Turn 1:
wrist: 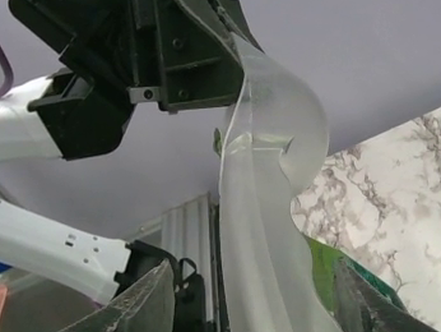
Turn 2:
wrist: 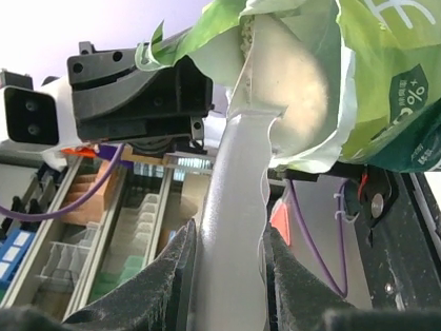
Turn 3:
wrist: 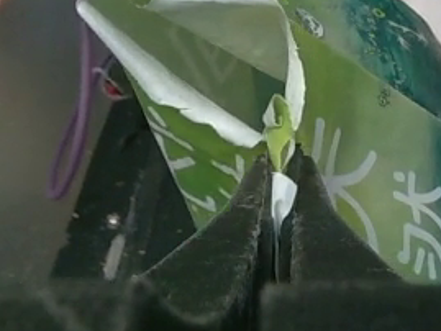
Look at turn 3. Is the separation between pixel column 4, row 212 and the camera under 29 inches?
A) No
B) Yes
B

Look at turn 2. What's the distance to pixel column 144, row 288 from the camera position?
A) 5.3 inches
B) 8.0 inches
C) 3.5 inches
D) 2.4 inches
C

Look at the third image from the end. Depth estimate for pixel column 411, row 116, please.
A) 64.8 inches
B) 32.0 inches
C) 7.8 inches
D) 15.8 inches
B

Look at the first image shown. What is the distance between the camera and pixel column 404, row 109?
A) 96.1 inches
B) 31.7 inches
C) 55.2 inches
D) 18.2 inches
B

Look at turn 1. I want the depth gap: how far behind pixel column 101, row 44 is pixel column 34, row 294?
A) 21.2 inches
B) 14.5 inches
A

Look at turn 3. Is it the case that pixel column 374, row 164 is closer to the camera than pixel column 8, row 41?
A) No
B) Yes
B

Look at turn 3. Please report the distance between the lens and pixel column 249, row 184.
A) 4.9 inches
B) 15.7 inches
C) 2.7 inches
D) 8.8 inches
A

